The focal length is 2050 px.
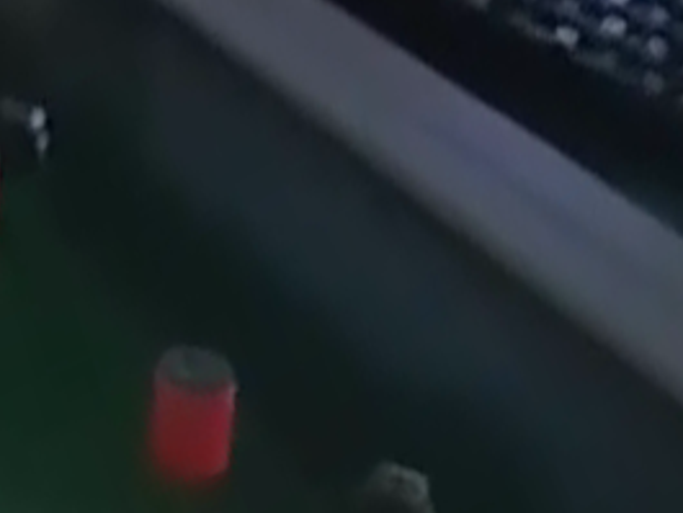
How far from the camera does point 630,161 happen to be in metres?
1.08

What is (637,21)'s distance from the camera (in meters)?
1.17

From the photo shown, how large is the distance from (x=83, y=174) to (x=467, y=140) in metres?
0.21

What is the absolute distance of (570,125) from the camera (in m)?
1.10

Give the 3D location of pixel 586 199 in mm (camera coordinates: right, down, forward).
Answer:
(97, -23, 833)

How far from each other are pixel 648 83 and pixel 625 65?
17 millimetres

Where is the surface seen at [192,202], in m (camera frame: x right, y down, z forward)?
(-0.072, -0.026, 0.985)

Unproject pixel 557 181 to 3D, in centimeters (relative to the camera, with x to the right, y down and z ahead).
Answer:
(8.6, -3.0, 83.7)

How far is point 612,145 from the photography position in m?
1.09

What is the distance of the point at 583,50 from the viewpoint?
1143 millimetres

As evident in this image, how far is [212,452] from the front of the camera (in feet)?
2.42

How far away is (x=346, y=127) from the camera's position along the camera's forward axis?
929 mm

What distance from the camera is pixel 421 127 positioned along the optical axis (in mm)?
884

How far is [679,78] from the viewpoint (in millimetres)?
1123

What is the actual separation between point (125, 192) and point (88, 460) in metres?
0.13

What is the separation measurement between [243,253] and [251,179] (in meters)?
0.04

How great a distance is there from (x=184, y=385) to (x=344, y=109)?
236 mm
